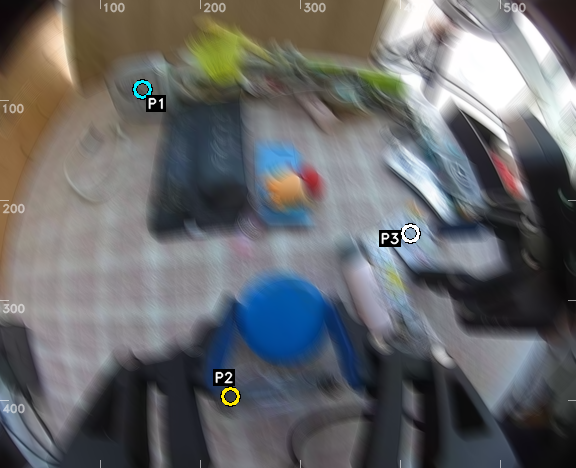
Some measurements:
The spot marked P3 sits eighteen centimetres from the camera.
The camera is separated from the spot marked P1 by fourteen centimetres.
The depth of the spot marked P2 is eleven centimetres.
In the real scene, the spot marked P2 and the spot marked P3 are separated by nineteen centimetres, point to point.
